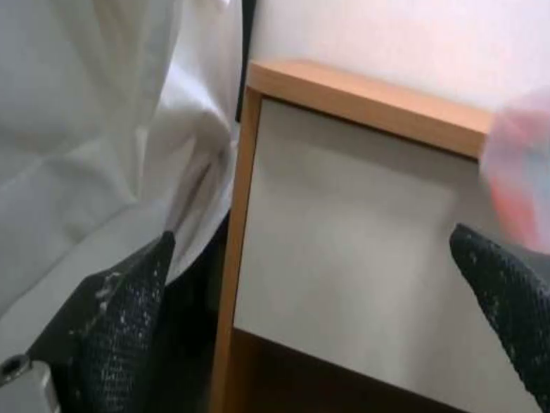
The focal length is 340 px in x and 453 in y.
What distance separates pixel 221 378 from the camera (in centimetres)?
32.2

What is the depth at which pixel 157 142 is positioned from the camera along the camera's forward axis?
0.26 meters

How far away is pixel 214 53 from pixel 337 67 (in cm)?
24.0

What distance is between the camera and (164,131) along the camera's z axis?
0.879 ft

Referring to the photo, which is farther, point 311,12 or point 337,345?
point 311,12

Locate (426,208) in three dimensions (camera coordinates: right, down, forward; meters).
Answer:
(0.113, 0.001, 0.250)

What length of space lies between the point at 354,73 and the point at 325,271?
33.4 cm

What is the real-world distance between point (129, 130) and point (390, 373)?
25.0 cm

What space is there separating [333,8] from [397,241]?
0.36 m

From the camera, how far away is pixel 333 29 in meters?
0.53

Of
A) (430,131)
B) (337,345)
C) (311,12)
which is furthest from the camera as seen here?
(311,12)

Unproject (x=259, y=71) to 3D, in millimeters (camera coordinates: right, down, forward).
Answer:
(-11, -71, 241)

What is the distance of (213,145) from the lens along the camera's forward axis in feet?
1.27

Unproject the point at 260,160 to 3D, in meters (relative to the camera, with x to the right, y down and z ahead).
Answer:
(-0.011, -0.026, 0.266)

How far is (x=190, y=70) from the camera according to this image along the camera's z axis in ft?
1.04

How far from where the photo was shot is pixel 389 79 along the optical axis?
523 millimetres

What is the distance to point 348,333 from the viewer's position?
284 mm

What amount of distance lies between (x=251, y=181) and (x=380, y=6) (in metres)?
0.36

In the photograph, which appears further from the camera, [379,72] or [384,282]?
[379,72]

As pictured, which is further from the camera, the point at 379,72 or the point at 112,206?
the point at 379,72

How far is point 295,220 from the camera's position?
10.70 inches

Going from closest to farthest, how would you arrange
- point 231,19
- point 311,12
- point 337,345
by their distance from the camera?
1. point 337,345
2. point 231,19
3. point 311,12

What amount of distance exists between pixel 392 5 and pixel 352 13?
5.8 centimetres
